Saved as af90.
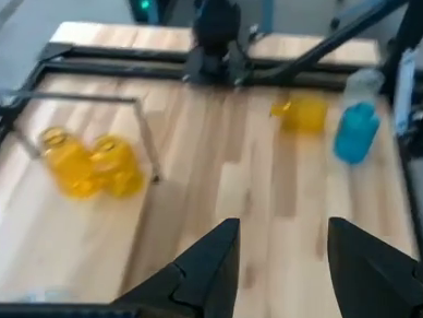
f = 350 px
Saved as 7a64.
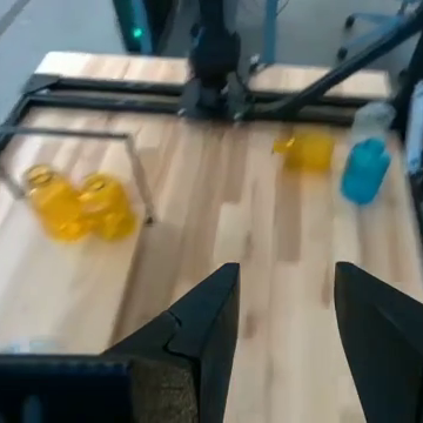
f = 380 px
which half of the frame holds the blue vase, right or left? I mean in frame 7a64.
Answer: right
